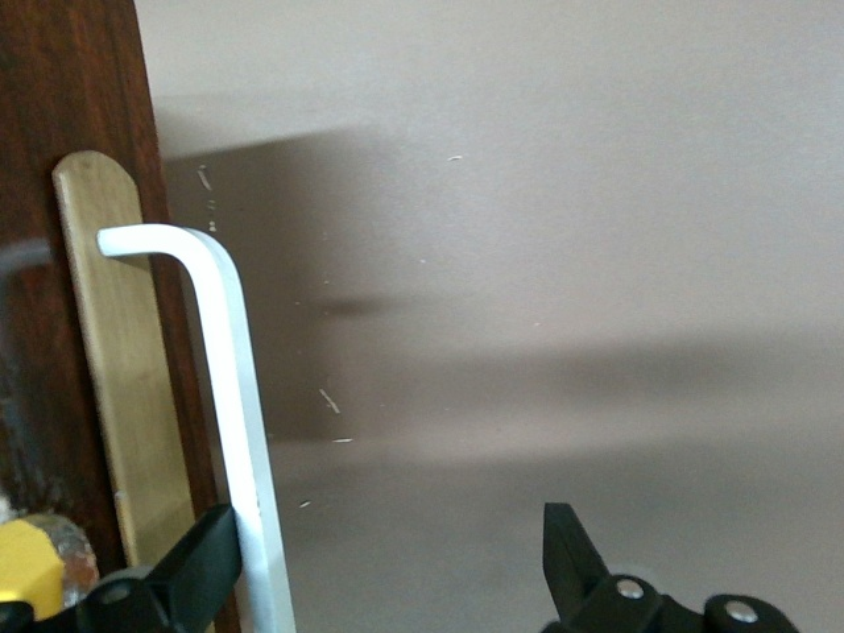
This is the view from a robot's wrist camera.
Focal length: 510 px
Please state the horizontal and vertical adjustment that aligns the gripper's axis with the white handle @ (x=240, y=396). Answer in inches. Number only. Count right and up as positive.
(-1.6, 1.7)
Is the gap between the fingertips and the yellow block @ (x=27, y=582) smaller than 2 inches?
Nope
what depth is the white handle @ (x=240, y=396) at
Answer in inches. Number only.
5.5
